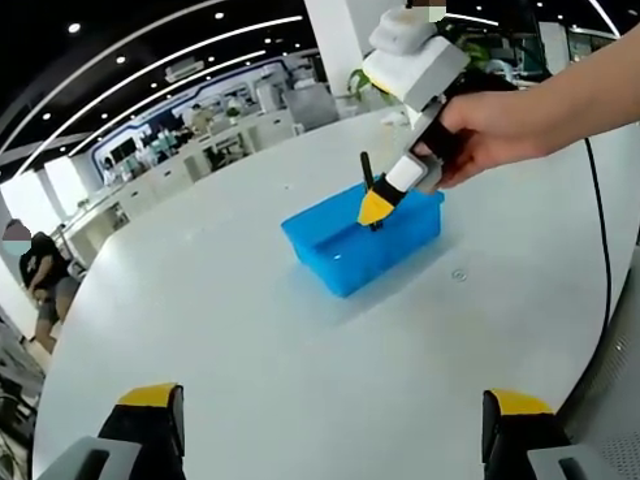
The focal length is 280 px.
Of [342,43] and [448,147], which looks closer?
[448,147]

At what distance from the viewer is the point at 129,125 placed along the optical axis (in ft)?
12.305

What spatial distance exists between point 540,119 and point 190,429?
1.269 feet

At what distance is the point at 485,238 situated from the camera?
0.292 meters

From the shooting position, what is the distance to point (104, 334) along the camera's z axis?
358 mm

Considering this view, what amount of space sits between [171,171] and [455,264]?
2.496m

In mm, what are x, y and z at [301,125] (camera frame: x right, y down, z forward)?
(-165, -958, 2165)

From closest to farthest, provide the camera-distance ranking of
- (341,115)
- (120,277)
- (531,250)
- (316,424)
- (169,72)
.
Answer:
1. (316,424)
2. (531,250)
3. (120,277)
4. (341,115)
5. (169,72)

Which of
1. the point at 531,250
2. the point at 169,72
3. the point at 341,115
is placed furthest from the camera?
the point at 169,72

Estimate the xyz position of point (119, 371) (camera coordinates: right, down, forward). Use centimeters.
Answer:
(-28.7, 17.7, 27.8)

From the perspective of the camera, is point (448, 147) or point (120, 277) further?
point (120, 277)

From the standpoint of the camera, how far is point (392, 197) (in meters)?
0.235

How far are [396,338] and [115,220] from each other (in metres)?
3.264

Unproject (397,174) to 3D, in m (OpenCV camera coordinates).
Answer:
(0.062, -0.053, 0.213)

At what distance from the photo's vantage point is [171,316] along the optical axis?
347 millimetres

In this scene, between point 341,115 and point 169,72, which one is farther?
point 169,72

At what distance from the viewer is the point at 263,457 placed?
0.534 ft

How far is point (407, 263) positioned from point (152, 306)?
393 mm

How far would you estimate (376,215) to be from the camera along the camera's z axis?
25.5 cm

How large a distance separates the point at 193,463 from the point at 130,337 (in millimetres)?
253

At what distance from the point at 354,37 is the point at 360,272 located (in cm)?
304.1

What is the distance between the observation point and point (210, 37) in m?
3.185

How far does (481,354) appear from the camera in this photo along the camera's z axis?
0.182 meters
